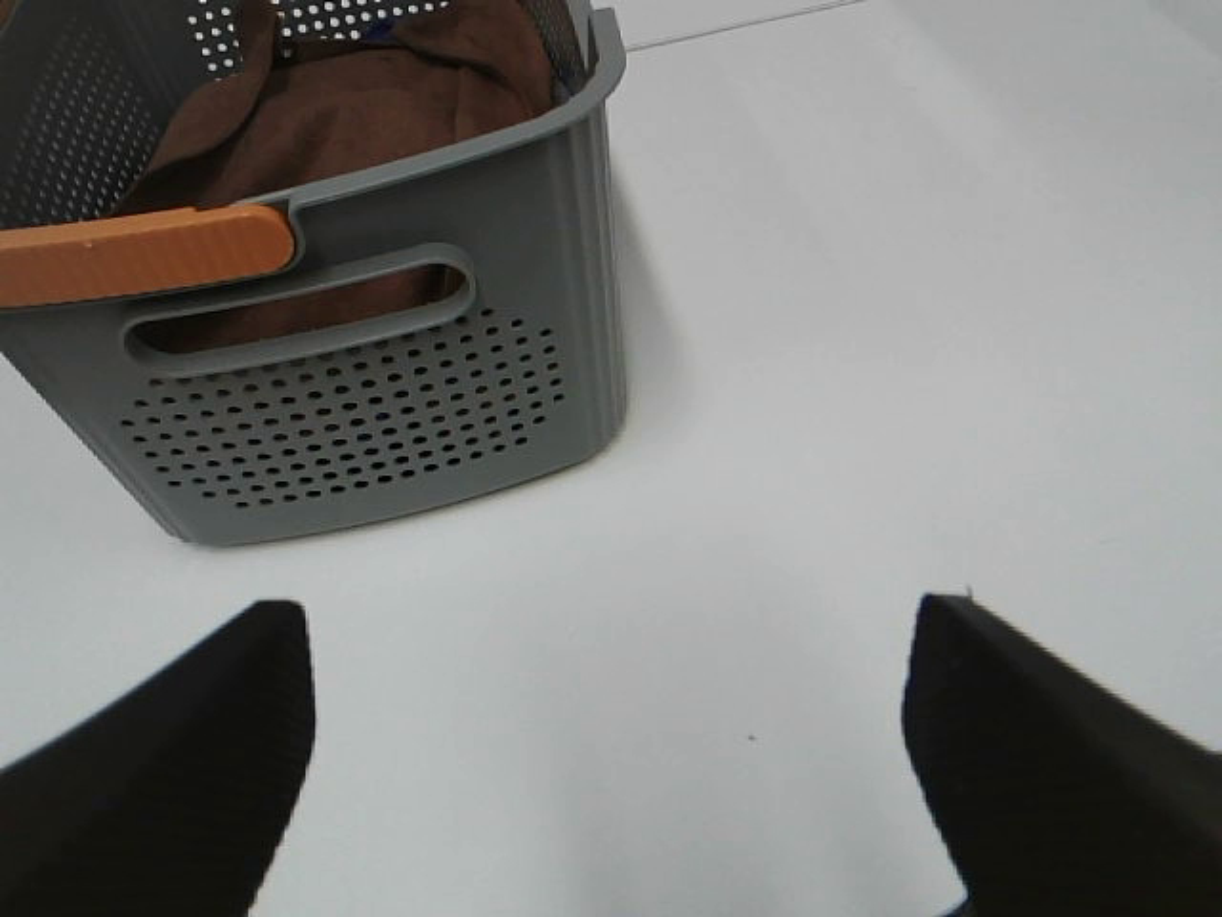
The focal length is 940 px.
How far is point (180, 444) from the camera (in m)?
0.37
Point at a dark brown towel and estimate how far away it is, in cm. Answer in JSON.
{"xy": [363, 106], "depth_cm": 45.2}
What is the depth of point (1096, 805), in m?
0.08
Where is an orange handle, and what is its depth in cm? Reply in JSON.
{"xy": [146, 251], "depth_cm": 28.6}
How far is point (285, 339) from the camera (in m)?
0.34
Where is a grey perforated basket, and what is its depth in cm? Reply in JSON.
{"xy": [363, 411], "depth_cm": 37.2}
